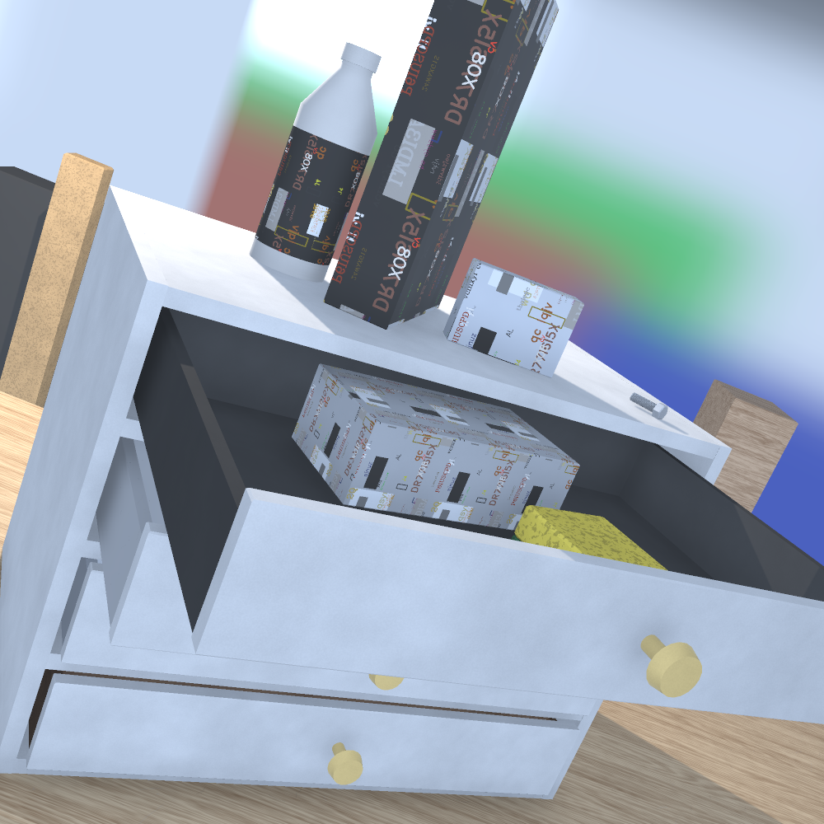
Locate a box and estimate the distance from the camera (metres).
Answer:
(512, 318), 0.758 metres

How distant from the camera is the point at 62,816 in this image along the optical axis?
25.66 inches

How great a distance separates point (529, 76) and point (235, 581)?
0.59 metres

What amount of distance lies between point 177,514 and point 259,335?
23.3 cm

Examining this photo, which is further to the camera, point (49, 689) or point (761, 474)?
point (761, 474)

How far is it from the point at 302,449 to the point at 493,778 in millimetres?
375

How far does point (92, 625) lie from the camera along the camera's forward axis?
0.63 metres

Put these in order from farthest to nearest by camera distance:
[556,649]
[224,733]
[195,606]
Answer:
[224,733], [556,649], [195,606]

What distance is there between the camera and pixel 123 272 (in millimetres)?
656

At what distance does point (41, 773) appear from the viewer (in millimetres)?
679

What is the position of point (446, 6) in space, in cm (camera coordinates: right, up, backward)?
(2.4, 27.9, -65.1)

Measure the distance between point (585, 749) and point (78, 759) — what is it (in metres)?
0.54

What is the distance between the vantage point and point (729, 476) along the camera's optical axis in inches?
138.25

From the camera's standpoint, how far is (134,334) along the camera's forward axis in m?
0.58

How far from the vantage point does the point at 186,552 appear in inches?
17.36

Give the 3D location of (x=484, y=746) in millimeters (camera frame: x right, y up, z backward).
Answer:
(62, -286, -810)

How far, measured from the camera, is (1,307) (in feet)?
7.39

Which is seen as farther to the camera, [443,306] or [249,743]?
[443,306]
